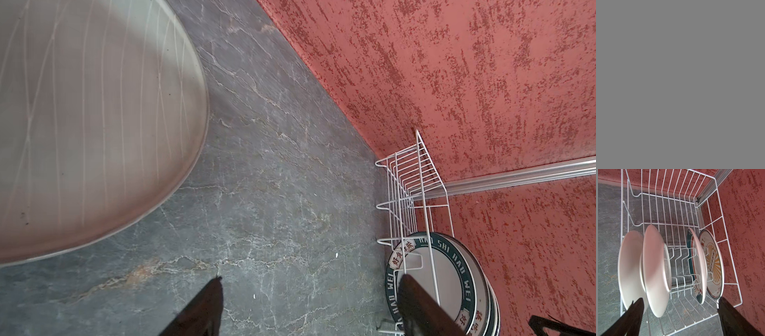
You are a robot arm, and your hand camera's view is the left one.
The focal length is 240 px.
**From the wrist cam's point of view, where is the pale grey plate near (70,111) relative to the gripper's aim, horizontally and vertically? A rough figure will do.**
left by 6 inches; up by 2 inches

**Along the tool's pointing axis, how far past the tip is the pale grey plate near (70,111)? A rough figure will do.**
4 inches

